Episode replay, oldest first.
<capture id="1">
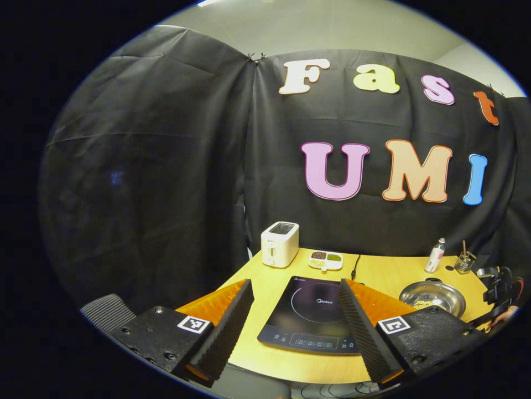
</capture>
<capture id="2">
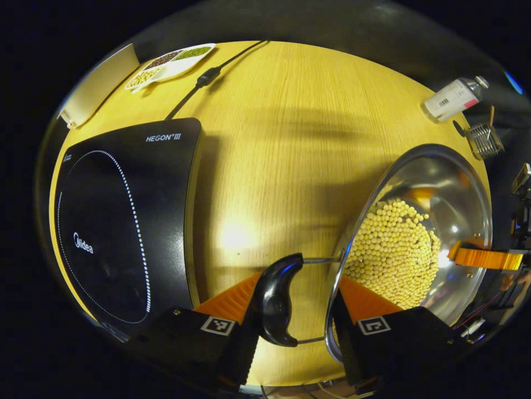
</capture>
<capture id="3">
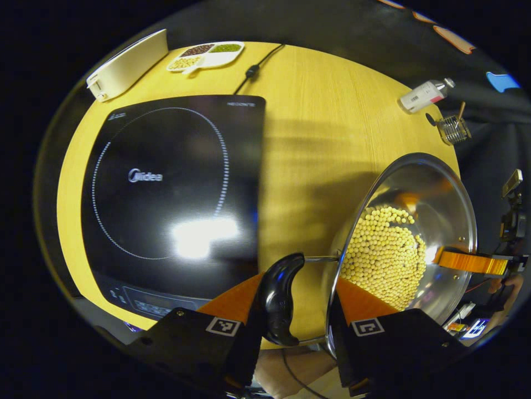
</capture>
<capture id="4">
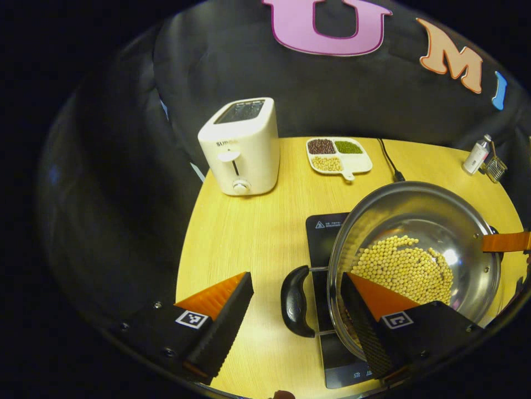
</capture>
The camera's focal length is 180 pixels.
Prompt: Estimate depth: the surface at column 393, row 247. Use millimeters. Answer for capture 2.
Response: 145 mm.

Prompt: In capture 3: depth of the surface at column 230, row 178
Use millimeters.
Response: 189 mm.

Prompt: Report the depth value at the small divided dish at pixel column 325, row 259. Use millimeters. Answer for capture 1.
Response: 735 mm.

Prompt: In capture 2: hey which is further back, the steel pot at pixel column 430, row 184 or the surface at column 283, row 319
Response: The steel pot at pixel column 430, row 184.

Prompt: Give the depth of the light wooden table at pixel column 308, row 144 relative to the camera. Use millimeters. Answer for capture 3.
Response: 256 mm.

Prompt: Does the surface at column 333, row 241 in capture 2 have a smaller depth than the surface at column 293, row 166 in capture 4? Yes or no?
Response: Yes.

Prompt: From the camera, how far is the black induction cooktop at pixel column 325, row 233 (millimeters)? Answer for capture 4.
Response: 232 mm.

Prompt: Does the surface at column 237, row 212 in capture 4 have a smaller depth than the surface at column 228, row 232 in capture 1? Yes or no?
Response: Yes.

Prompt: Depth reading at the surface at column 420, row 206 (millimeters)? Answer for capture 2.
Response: 149 mm.

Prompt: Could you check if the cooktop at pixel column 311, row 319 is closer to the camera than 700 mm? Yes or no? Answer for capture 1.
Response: Yes.

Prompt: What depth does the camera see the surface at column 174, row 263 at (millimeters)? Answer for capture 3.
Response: 172 mm.

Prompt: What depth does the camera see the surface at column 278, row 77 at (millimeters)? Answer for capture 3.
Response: 267 mm.

